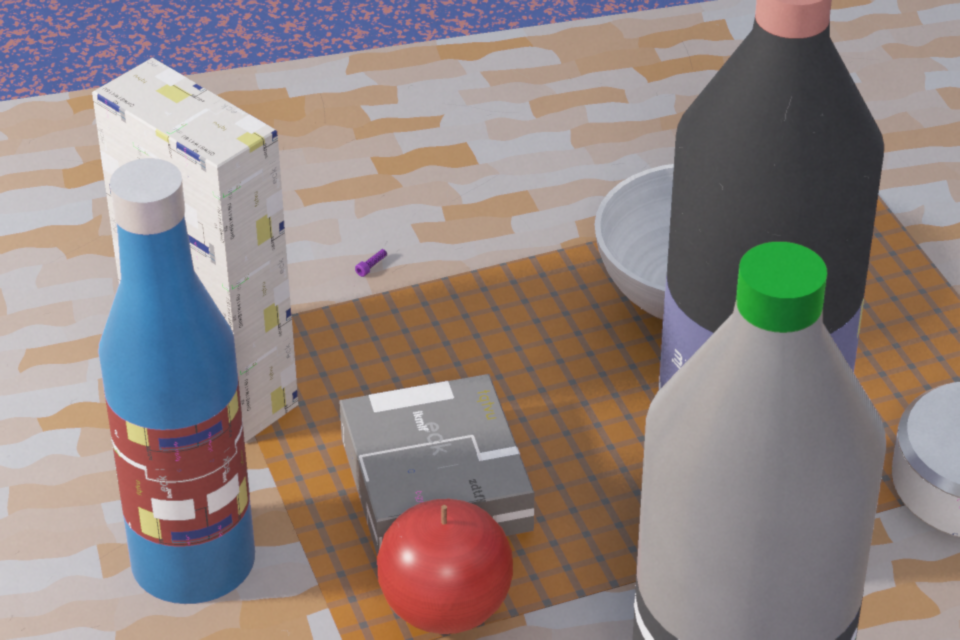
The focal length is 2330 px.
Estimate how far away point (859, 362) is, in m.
1.23
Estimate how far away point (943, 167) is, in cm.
135.2
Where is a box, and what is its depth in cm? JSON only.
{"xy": [435, 453], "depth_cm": 113.6}
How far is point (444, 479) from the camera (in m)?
1.12
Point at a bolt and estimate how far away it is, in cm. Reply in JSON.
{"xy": [368, 264], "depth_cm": 128.0}
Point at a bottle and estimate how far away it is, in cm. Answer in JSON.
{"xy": [760, 473], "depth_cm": 81.9}
